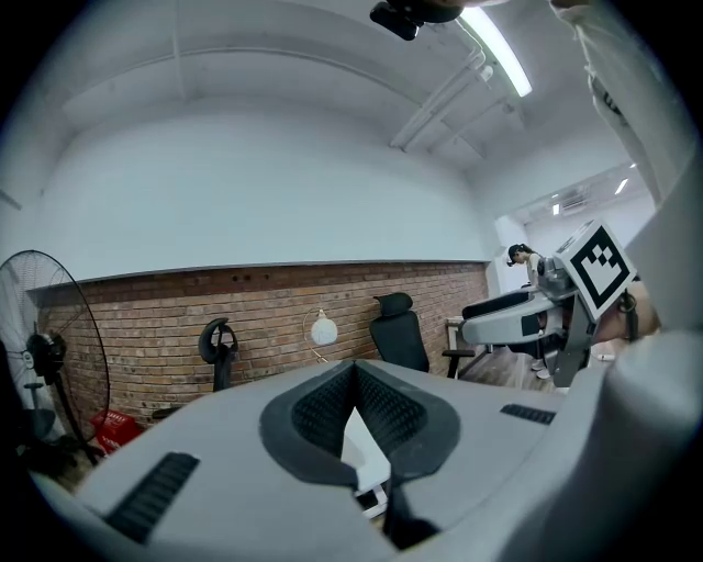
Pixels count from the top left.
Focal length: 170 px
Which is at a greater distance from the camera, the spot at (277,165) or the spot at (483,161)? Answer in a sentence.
The spot at (483,161) is further.
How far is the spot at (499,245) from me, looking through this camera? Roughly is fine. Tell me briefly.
Depth: 2.1 meters.
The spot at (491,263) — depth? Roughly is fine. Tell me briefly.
Looks like 2.2 meters.
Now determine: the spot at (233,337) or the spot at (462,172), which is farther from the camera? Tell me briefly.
Looks like the spot at (462,172).
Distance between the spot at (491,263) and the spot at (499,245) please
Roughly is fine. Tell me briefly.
Roughly 0.3 meters.
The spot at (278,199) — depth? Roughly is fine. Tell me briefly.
Approximately 0.9 meters.
